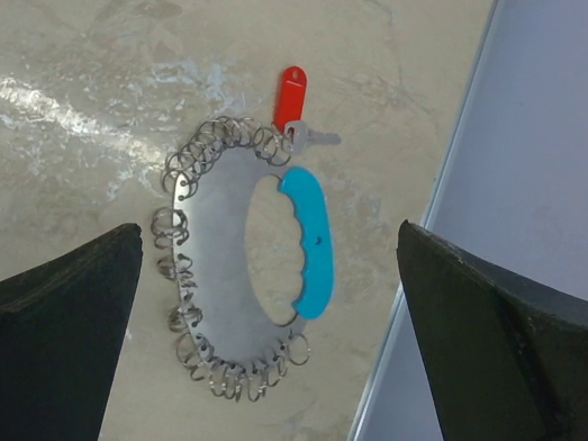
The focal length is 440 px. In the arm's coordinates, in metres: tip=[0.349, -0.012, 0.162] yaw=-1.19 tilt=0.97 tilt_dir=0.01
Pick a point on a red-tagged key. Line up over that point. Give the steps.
Red-tagged key: pixel (294, 81)
Where the gripper would land: (157, 205)
Gap right in the image ≈ 0.098 m
Gap up in the image ≈ 0.088 m
Image right, in the arm's axes = (cos(yaw), sin(yaw)) = (cos(-1.19), sin(-1.19)) = (0.372, -0.928)
Image up, in the arm's axes = (-sin(yaw), cos(yaw)) = (0.928, 0.372)
Move = gap right * image right + gap up * image up = 0.098 * (0.372, -0.928) + 0.088 * (0.928, 0.372) = (0.118, -0.058) m
Goal = tip + move = (0.349, -0.012) + (0.118, -0.058) = (0.467, -0.070) m
Distance to move = sqrt(0.118^2 + (-0.058)^2) = 0.131 m
Lined up before the move (within 0.02 m)? 0.131 >= 0.02, so no
